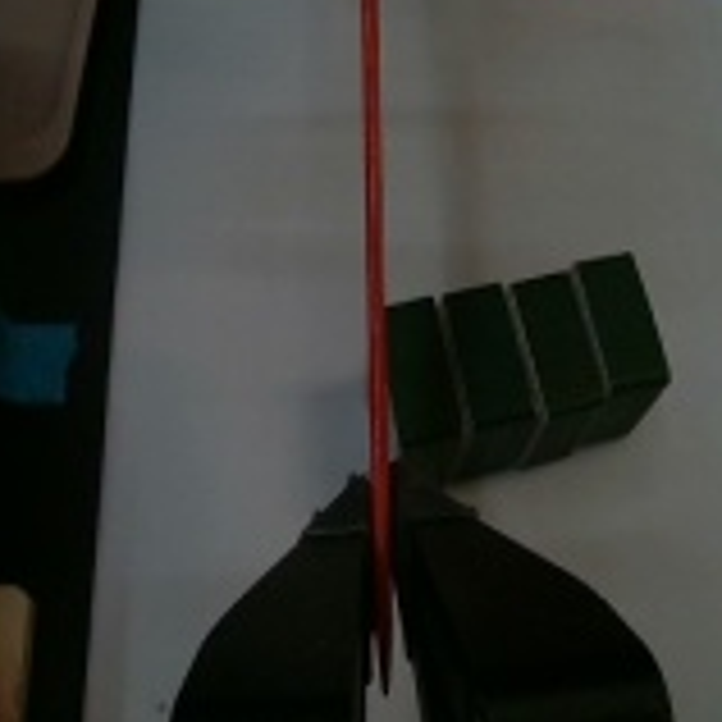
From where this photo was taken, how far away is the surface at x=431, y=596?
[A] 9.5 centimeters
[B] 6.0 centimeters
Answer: [A]
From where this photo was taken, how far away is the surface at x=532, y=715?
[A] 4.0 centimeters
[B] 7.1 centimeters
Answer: [B]
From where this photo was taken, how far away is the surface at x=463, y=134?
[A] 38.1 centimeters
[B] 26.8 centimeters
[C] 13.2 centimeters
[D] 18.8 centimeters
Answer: [B]
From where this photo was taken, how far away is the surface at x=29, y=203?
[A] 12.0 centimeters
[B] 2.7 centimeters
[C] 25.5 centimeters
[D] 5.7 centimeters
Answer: [C]
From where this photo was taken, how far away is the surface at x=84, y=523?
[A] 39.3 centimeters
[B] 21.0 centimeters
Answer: [B]
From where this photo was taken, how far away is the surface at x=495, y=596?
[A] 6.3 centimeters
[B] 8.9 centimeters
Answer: [B]
